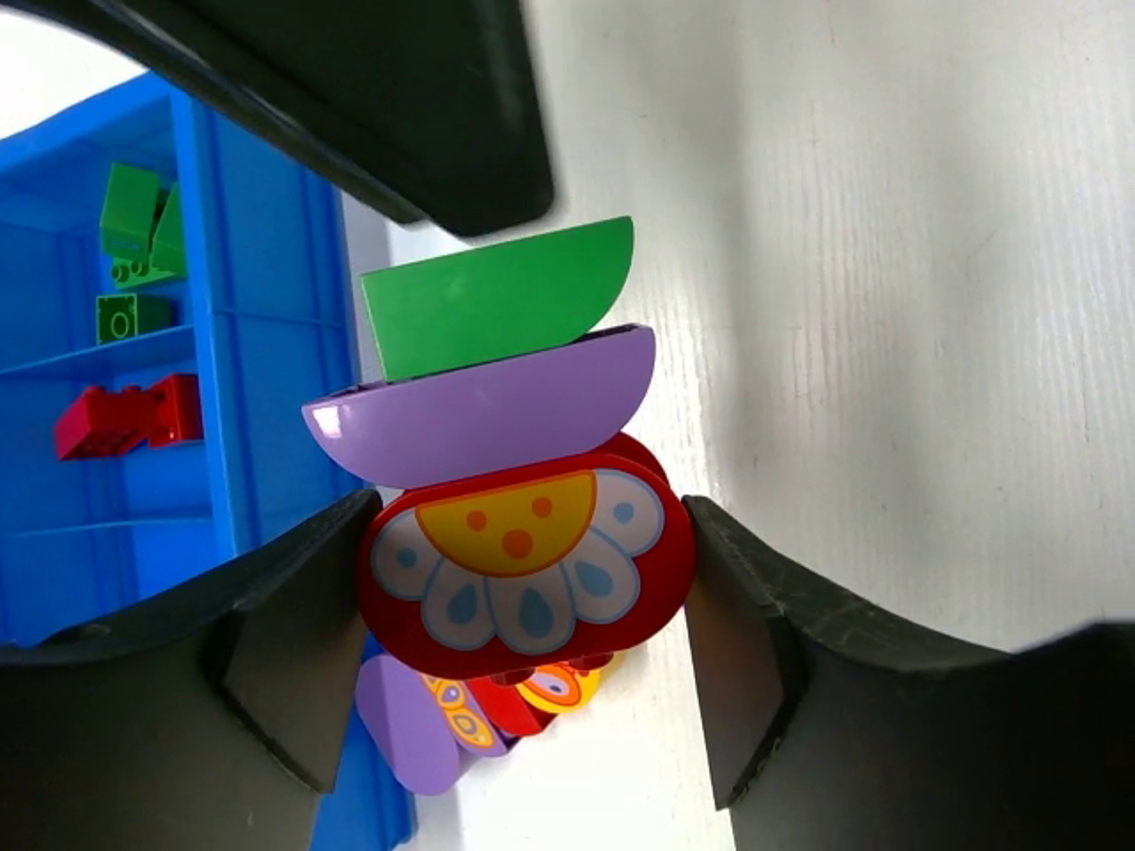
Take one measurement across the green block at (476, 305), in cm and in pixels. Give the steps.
Physical size: about 4.4 cm
Edges: (373, 328), (626, 273)
Size in pixels = sqrt((626 - 373)^2 + (328 - 273)^2) = 259 px
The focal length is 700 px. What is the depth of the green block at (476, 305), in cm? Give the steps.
Depth = focal length * physical size / size in pixels = 700 * 4.4 / 259 = 11.9 cm
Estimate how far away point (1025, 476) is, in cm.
22.6
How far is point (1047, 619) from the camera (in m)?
0.23
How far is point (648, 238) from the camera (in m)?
0.27
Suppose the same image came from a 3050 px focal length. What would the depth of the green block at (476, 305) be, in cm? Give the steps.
Depth = focal length * physical size / size in pixels = 3050 * 4.4 / 259 = 51.8 cm
